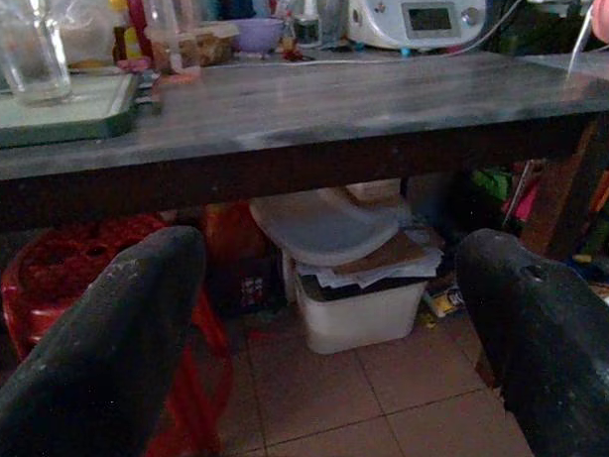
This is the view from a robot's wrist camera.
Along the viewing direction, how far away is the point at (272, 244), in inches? 41.8 in
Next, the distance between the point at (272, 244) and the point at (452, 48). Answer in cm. 61.9 cm
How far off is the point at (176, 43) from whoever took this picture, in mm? 653 mm
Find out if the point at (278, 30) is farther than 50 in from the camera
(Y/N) N
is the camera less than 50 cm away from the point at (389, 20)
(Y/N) N
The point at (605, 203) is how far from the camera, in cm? 103.0 cm
